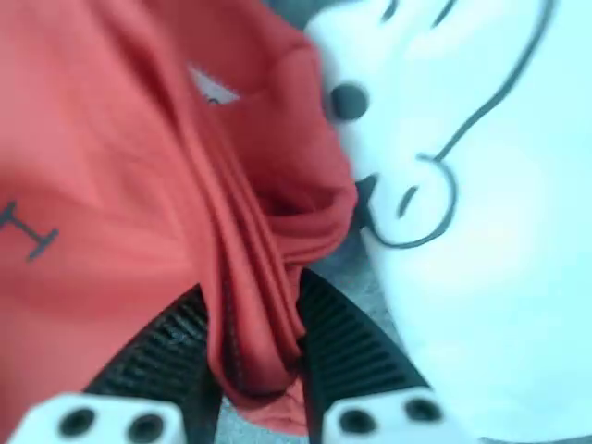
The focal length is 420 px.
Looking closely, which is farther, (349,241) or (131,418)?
(349,241)

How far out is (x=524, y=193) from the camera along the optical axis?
11.3cm

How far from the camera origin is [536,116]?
0.105 metres

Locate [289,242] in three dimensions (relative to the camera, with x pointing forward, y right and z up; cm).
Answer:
(11.2, 0.0, -0.7)

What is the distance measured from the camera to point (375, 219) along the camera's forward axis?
0.402ft

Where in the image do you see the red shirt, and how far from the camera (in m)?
(111, 186), 0.117 m

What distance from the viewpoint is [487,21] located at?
9.7cm

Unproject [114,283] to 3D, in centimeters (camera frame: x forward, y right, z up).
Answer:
(13.2, -5.5, -2.1)

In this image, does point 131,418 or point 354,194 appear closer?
point 131,418

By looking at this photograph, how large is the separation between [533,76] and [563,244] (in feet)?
0.158

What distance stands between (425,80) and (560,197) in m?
0.049

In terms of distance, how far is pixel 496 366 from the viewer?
135mm

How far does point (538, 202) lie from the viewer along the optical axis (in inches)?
4.48

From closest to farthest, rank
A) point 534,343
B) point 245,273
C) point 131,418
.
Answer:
point 131,418, point 245,273, point 534,343

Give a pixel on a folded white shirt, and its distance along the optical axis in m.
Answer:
(491, 231), 0.119 m

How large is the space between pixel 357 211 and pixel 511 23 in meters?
0.060

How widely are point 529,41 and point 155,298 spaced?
0.122 m

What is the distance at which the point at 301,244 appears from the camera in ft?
0.371

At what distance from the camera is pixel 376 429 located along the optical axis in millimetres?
74
